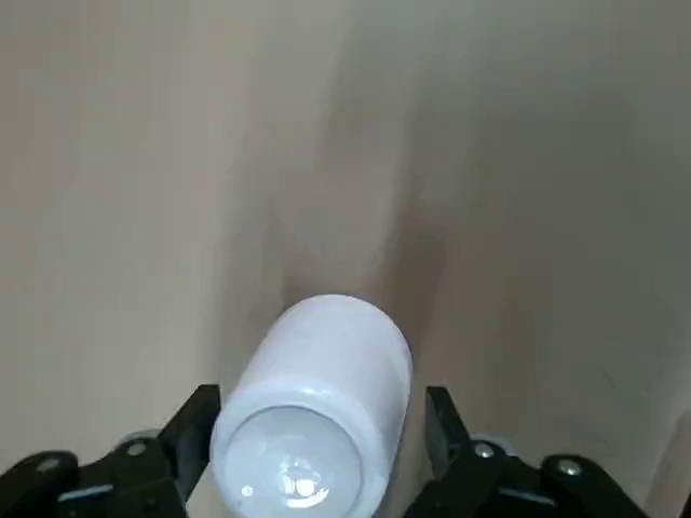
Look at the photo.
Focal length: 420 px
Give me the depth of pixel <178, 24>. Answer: 19.6 cm
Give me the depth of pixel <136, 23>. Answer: 19.8 cm
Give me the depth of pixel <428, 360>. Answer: 20.0 cm
